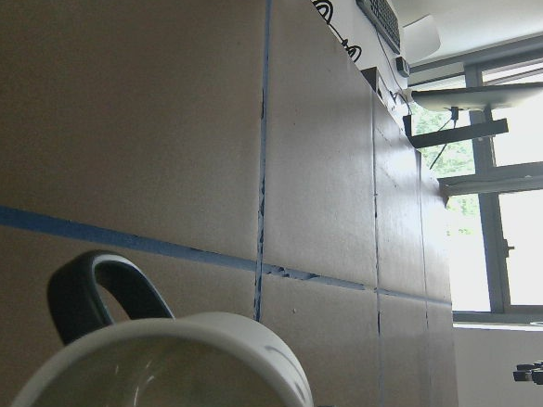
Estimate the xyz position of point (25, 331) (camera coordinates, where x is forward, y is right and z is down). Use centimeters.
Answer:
(23.4, -13.2, 6.9)

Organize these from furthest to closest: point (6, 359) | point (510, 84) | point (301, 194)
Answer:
1. point (510, 84)
2. point (301, 194)
3. point (6, 359)

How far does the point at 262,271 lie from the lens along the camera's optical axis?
17.34 inches

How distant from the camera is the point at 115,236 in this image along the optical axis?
11.41 inches

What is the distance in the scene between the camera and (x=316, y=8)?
0.625 metres

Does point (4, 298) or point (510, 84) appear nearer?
point (4, 298)

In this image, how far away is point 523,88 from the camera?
39.84 inches

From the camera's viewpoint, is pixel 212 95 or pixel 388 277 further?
pixel 388 277

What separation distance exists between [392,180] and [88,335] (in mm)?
840

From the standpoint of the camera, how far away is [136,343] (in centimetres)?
14.5

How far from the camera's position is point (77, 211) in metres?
0.267

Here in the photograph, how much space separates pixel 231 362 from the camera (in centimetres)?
18.0

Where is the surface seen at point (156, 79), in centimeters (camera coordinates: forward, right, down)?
(33.5, -8.9, -9.6)

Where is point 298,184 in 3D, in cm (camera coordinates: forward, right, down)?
(52.9, 3.3, -2.3)

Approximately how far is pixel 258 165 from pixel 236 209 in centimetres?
6.4

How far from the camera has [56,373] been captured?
0.126 meters

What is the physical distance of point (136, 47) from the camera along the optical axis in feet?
1.052

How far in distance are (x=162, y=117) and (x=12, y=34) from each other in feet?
0.382

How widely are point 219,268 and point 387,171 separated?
58.4cm

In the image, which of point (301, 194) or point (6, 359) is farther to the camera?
point (301, 194)

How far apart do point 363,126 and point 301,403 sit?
684mm

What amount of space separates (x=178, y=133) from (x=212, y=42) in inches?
4.24

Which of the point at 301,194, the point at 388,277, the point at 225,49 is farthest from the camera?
the point at 388,277
